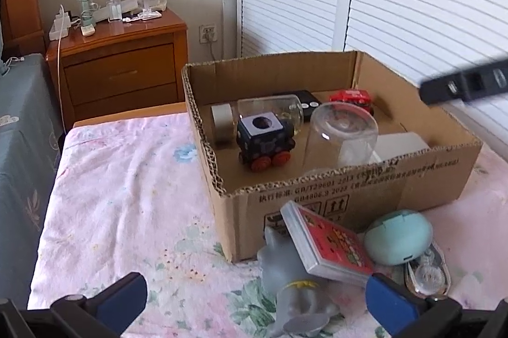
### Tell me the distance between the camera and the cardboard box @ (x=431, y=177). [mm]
273 mm

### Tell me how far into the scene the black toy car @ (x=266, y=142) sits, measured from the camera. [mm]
297 mm

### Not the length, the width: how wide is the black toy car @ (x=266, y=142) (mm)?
50 mm

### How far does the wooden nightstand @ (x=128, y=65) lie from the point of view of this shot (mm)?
1018 mm

